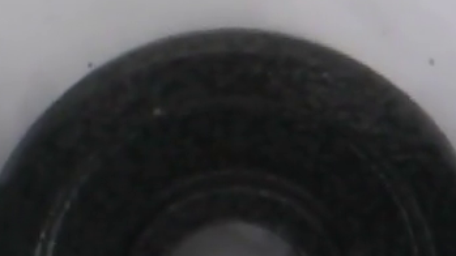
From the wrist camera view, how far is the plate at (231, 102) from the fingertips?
0.028 metres

